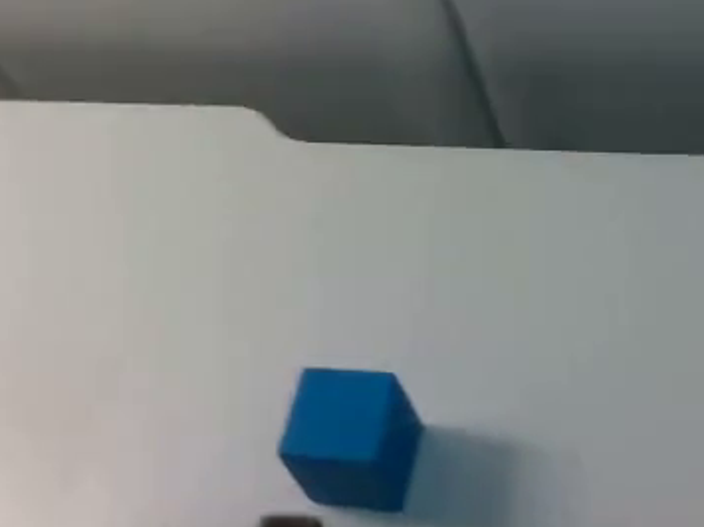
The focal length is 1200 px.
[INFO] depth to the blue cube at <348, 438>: 57 cm
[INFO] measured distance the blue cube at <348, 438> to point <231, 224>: 23 cm
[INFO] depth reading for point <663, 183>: 67 cm
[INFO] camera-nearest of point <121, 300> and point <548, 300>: point <548, 300>
